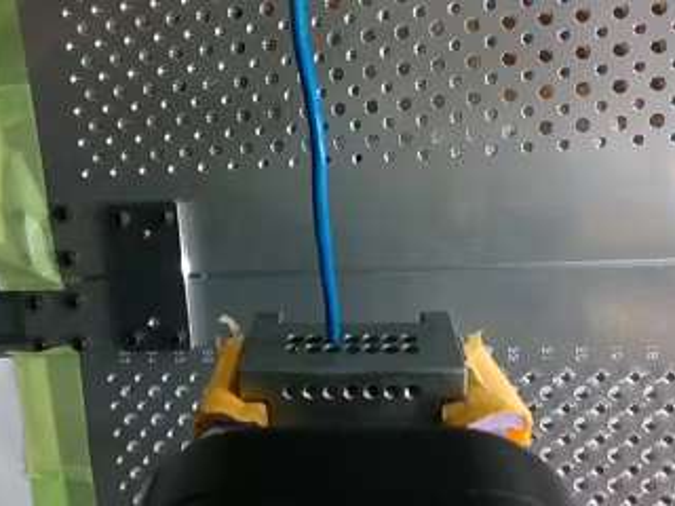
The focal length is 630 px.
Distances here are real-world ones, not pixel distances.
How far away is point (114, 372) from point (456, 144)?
0.906 feet

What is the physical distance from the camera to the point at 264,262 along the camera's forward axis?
0.411m

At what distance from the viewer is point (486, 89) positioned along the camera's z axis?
37.2cm

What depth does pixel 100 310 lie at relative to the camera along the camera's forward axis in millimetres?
435

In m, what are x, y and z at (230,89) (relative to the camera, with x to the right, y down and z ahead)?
(-0.066, -0.101, 0.397)

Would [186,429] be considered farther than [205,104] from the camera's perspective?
Yes

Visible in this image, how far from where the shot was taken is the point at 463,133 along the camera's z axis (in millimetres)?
378

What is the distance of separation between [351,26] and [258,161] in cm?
9.8

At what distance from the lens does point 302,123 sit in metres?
0.392

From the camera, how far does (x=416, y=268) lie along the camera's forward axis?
0.395m

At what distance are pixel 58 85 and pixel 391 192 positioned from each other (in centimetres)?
22.7

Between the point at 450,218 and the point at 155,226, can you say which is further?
the point at 155,226

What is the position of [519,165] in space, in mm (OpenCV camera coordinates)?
(107, -51, 375)

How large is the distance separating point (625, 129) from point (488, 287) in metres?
0.118

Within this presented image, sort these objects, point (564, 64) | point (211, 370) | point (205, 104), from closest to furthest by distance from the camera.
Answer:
point (564, 64)
point (205, 104)
point (211, 370)

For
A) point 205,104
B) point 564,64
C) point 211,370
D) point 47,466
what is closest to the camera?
point 564,64

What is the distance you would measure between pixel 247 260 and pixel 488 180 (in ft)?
0.523

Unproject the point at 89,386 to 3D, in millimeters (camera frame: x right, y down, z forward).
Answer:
(-174, 94, 446)

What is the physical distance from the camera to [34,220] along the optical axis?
1.409 feet

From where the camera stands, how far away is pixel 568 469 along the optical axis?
1.314 feet

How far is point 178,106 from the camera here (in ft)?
1.327

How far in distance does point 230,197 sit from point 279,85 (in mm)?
76
